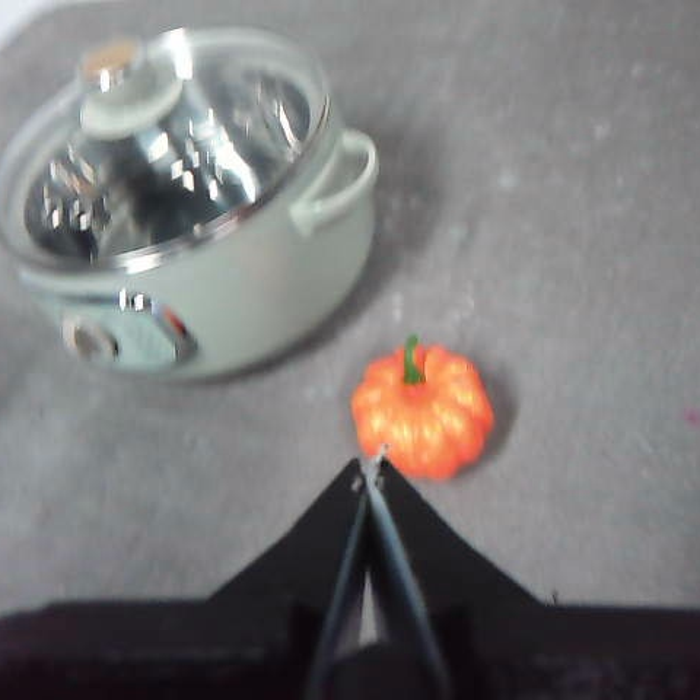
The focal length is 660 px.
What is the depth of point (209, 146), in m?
0.525
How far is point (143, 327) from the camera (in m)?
0.394
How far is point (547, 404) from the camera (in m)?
0.409
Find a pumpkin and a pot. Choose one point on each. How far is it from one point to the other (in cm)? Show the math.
Pumpkin: at (423, 409), depth ≈ 36.7 cm
Pot: at (204, 314), depth ≈ 39.8 cm
Gap in the image plane ≈ 14.1 cm
Depth gap = 39.8 - 36.7 = 3.1 cm
Total distance = √(gap in the image plane² + depth gap²) = √(14.1² + 3.1²) = 14.4 cm
